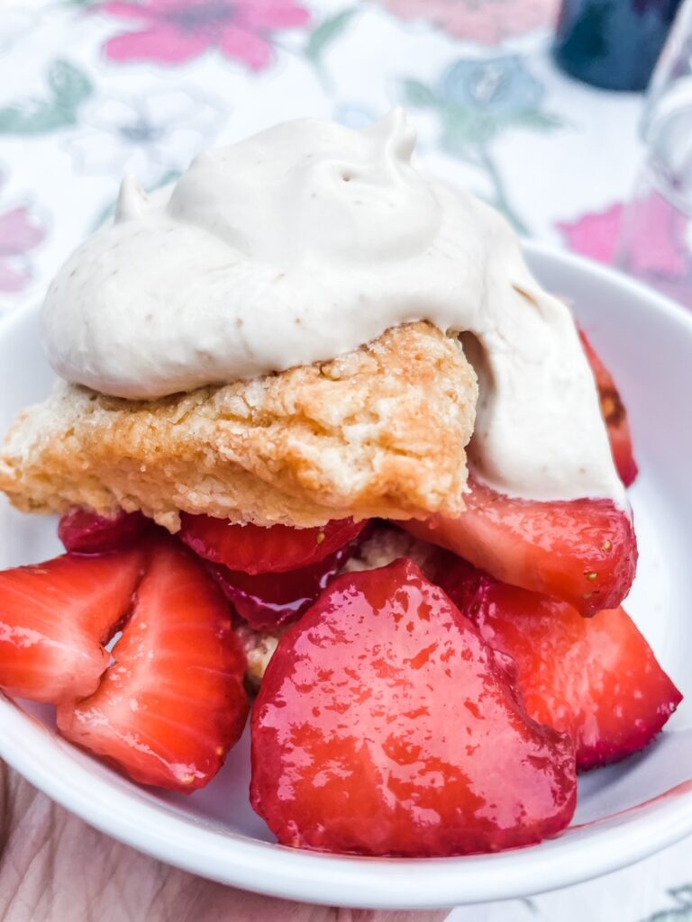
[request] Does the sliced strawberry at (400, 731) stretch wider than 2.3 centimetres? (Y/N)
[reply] Y
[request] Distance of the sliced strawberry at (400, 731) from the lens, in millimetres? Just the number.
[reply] 135
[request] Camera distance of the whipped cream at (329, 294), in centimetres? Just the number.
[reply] 13.8
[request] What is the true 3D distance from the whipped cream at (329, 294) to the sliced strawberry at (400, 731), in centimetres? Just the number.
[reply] 4.8
